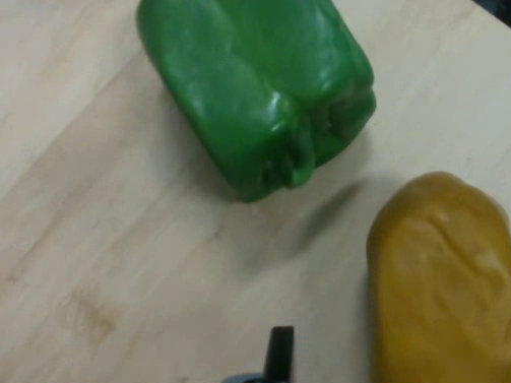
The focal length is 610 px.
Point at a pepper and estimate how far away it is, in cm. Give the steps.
Position in the image: (267, 72)
Edge pixels: (184, 112), (340, 15)
Apparent size = √((340 - 184)² + (112 - 15)²) = 184 px
Real size ≈ 6.4 cm
Depth = focal length · real size / apparent size = 610 · 6.4 / 184 = 21.2 cm
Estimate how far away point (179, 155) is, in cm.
27.3
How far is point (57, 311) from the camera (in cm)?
26.2
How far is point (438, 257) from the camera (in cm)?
20.1
